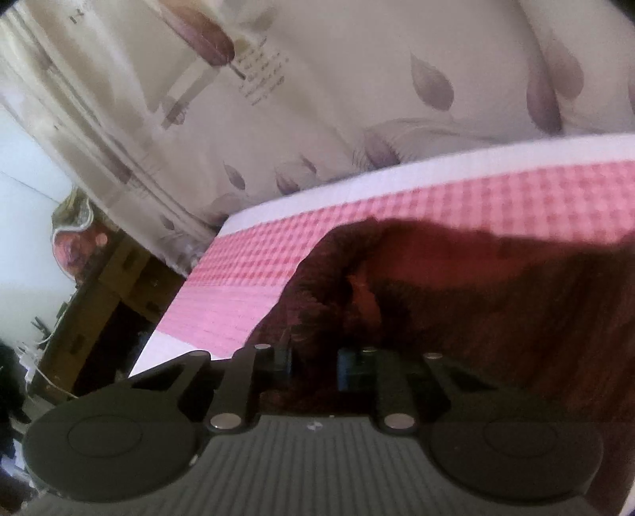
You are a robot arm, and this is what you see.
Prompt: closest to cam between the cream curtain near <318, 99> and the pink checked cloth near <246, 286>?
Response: cream curtain

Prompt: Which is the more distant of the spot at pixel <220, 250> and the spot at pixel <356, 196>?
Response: spot at pixel <220, 250>

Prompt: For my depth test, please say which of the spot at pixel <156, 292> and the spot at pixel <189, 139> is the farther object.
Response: spot at pixel <156, 292>

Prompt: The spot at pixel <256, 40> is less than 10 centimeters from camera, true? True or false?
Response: false

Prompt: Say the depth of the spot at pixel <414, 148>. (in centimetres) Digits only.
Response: 41

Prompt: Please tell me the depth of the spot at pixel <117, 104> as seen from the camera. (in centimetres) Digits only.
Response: 51

